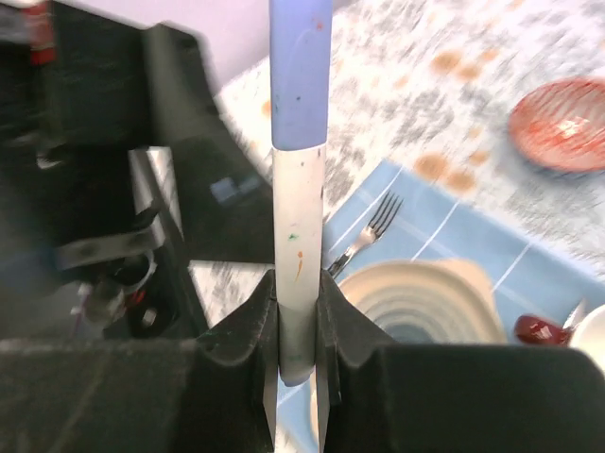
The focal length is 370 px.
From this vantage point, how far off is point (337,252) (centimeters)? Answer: 43.9
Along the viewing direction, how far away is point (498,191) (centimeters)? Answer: 41.5
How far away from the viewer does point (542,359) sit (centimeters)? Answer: 3.4
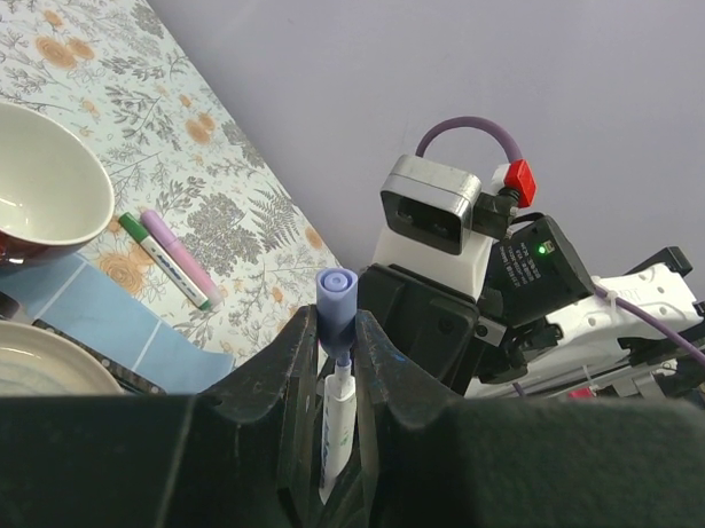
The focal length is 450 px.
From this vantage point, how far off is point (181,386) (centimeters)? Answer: 39.3
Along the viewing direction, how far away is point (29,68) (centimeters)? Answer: 42.6
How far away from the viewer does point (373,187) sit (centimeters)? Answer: 74.0
